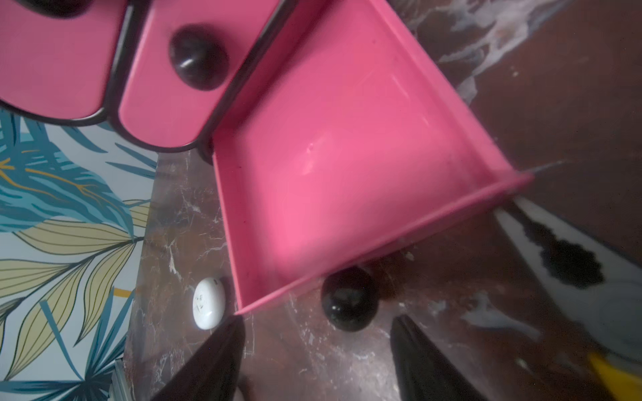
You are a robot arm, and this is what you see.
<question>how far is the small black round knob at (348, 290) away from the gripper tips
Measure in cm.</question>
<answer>2.4</answer>
